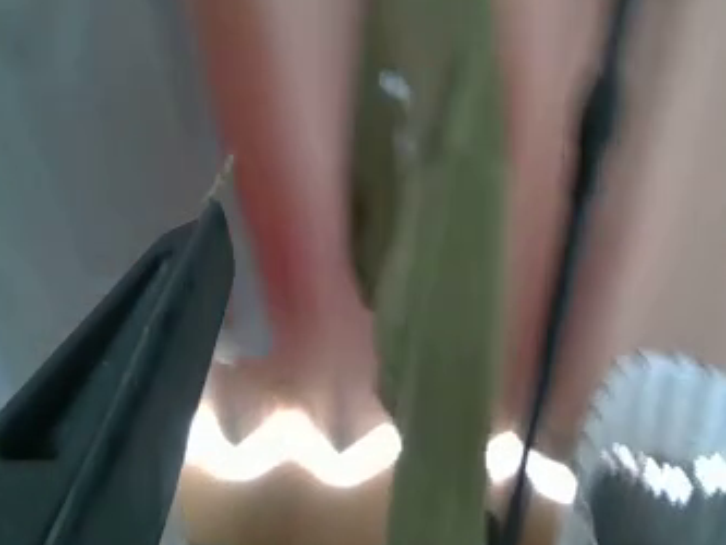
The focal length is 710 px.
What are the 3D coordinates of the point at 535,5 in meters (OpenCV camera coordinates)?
(0.180, -0.276, 0.717)

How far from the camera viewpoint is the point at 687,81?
74.4 centimetres

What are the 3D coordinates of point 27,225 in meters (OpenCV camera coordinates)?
(-0.229, -0.032, 0.516)

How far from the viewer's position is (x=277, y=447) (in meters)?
1.14

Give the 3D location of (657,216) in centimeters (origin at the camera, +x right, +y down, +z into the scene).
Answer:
(37.3, -6.9, 85.8)

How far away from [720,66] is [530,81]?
205 millimetres

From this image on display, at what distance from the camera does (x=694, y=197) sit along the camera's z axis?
2.731 ft

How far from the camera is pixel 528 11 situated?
0.72 meters

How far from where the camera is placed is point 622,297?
3.103ft

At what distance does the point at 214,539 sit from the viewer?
1033 mm

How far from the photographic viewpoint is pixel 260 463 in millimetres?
1122

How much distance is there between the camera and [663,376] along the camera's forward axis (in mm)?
776

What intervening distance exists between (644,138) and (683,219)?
0.439 feet

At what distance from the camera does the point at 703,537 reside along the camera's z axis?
810 millimetres
